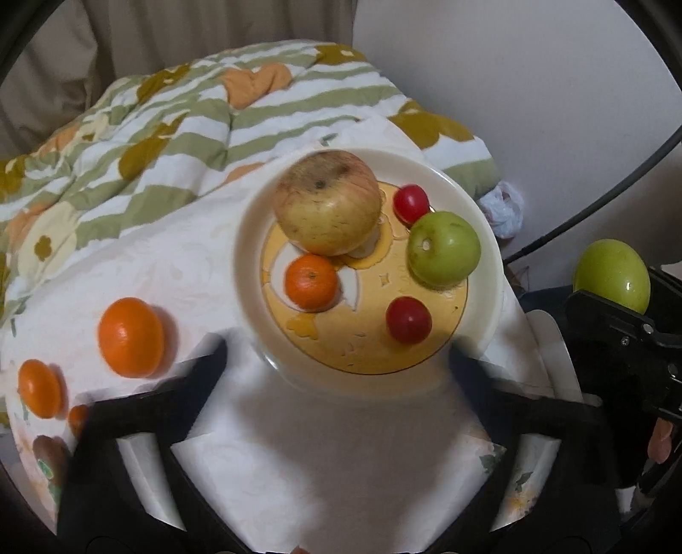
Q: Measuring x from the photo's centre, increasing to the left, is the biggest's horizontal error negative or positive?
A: positive
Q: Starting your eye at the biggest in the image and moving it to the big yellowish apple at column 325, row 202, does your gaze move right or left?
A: right
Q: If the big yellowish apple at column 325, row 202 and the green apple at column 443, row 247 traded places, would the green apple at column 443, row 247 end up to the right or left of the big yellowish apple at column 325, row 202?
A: left
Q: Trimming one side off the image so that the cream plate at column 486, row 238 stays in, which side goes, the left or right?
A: left
